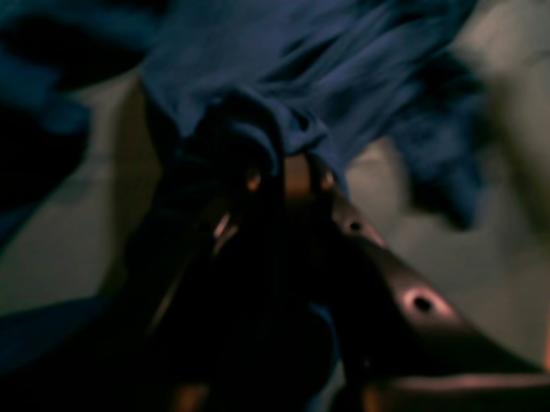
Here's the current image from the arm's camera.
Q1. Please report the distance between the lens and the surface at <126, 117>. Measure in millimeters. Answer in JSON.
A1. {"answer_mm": 171}

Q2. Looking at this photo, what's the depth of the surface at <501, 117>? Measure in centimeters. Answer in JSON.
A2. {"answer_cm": 32.6}

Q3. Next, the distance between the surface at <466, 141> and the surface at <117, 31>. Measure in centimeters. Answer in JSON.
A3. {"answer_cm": 25.3}

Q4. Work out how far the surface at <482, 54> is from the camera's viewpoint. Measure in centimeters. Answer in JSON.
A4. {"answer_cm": 36.5}

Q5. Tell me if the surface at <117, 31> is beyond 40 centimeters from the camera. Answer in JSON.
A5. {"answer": false}

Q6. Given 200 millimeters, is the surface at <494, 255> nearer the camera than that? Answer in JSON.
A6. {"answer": false}

